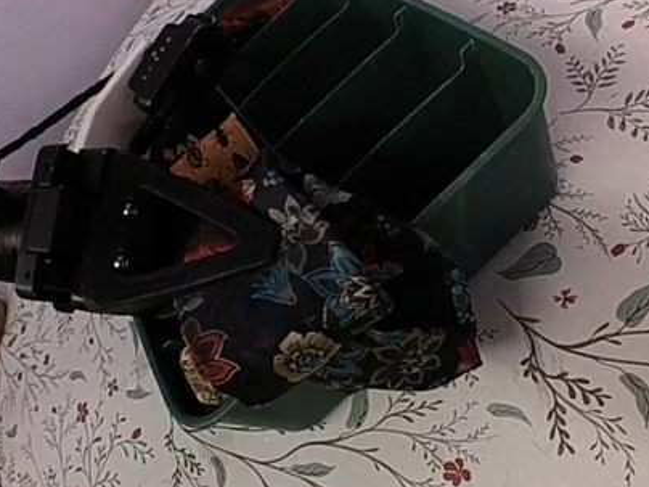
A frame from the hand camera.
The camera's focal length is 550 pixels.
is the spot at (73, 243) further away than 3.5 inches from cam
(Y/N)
Y.

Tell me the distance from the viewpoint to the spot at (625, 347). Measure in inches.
8.9

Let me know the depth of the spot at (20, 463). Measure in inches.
17.8

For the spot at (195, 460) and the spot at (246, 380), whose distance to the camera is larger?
spot at (195, 460)

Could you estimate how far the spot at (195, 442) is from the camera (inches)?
13.5

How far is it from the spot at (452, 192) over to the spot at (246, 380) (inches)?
4.3

